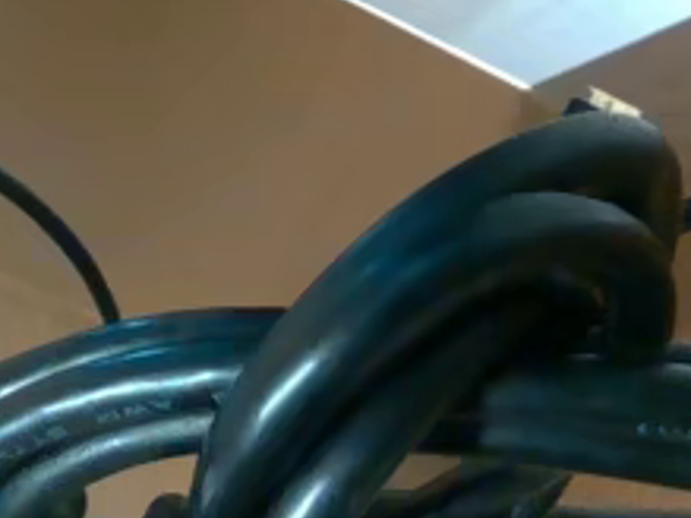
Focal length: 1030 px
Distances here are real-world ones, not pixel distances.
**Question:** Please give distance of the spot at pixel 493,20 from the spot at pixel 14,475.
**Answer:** 93.5cm

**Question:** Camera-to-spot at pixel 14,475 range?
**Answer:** 10.0cm

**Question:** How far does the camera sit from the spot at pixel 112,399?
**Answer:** 9.3cm

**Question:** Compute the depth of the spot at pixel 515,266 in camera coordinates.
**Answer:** 7.9cm

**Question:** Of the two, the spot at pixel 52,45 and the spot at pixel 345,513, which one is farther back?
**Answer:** The spot at pixel 52,45

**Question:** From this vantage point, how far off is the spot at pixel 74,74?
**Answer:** 100.4cm

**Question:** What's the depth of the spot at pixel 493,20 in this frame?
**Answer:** 98.5cm

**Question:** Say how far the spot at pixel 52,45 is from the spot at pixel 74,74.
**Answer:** 3.6cm

